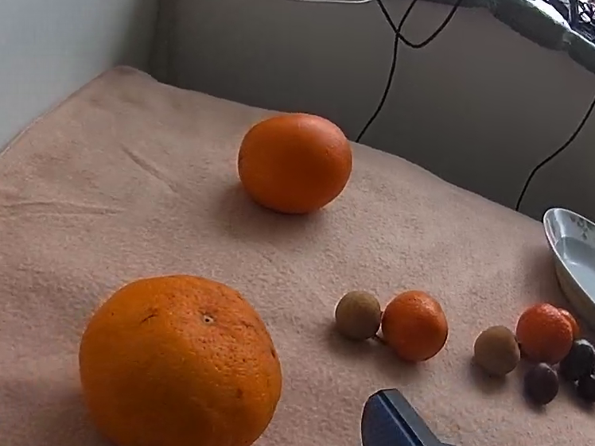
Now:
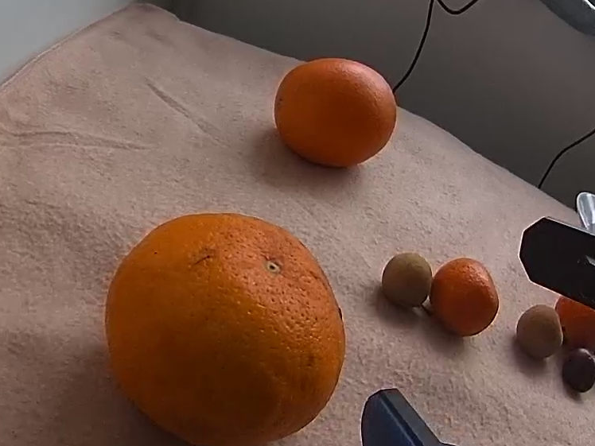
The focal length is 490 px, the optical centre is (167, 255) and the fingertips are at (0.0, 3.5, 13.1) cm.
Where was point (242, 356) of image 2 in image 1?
[179, 393]
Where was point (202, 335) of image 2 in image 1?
[148, 378]
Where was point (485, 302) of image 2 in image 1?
[433, 330]
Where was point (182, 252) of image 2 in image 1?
[132, 313]
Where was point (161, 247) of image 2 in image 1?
[116, 309]
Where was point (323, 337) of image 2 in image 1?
[251, 375]
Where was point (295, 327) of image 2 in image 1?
[223, 368]
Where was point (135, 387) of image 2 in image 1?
[103, 421]
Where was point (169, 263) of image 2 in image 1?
[121, 322]
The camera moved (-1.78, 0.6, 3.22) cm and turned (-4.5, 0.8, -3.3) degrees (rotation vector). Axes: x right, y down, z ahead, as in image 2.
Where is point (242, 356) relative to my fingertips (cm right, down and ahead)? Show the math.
In image 1: (179, 393)
Lens distortion: small
Without the rotation = (179, 393) rotated by (4.5, -0.8, 3.3) degrees = (165, 353)
Parallax in x = 165 - 242 = -77 px
Pixels from centre = 165 - 167 = -2 px
Depth = (focal length * move right - pixels from centre * move ahead) / parallax = (490 * (-1.78) - (-2) * 3.22) / (-77) = (-872.2 - (-6.44)) / (-77) = -865.76 / (-77) = 11.2 cm
Right of the camera = (x - centre x) * depth / focal length = (242 - 167) * 11.2 / 490 = 1.7 cm
Down from the camera = (y - centre y) * depth / focal length = (356 - 255) * 11.2 / 490 = 2.3 cm
Offset = (right, down, depth) - fingertips = (1.7, 2.3, 11.2) - (0.0, 3.5, 13.1) = (1.7, -1.2, -1.9) cm
Between the fingers? maybe
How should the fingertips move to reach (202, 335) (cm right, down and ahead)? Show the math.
In image 1: (148, 378)
Lens distortion: small
Without the rotation = (148, 378) rotated by (4.5, -0.8, 3.3) degrees = (136, 336)
Parallax in x = 136 - 202 = -66 px
Pixels from centre = 136 - 167 = -31 px
Depth = (focal length * move right - pixels from centre * move ahead) / parallax = (490 * (-1.78) - (-31) * 3.22) / (-66) = (-872.2 - (-99.82)) / (-66) = -772.38 / (-66) = 11.7 cm
Right of the camera = (x - centre x) * depth / focal length = (202 - 167) * 11.7 / 490 = 0.8 cm
Down from the camera = (y - centre y) * depth / focal length = (335 - 255) * 11.7 / 490 = 1.9 cm
Offset = (right, down, depth) - fingertips = (0.8, 1.9, 11.7) - (0.0, 3.5, 13.1) = (0.8, -1.6, -1.4) cm
Between the fingers? no
